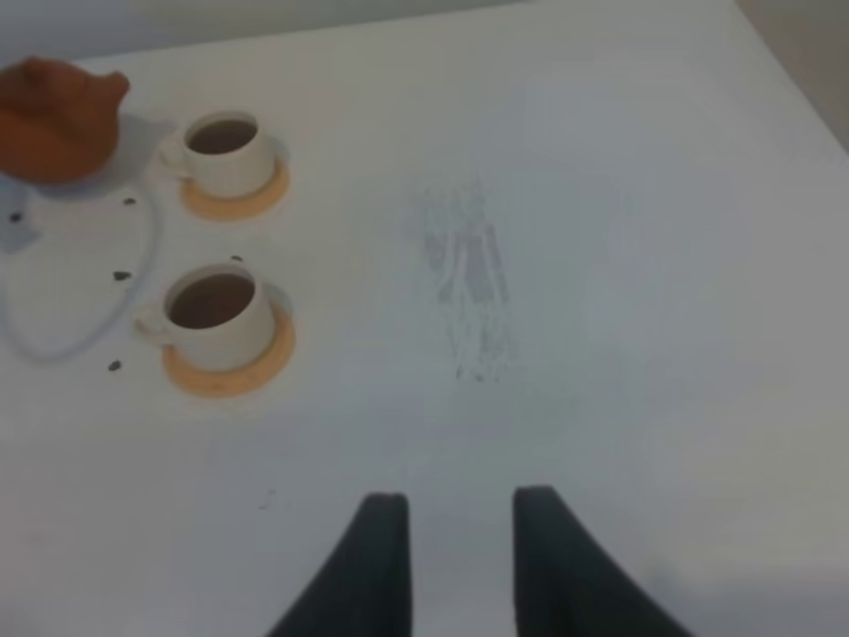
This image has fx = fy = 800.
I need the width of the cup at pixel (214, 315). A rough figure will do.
about 5 centimeters
